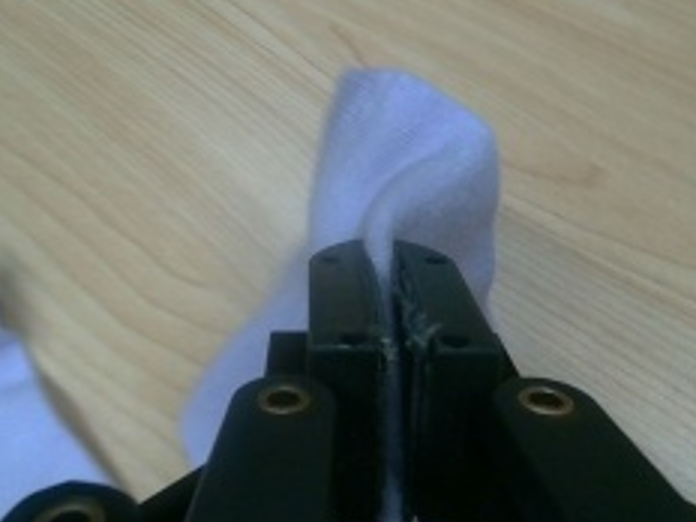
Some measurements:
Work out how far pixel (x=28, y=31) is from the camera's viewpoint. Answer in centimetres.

roughly 22.4 cm

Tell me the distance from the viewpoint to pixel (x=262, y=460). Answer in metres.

roughly 0.062 m

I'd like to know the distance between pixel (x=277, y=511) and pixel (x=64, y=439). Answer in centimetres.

roughly 12.3 cm

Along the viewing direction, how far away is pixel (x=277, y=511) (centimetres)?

roughly 5.6 cm

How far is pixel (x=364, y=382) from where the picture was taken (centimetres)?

roughly 7.9 cm

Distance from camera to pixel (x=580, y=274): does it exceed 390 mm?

no

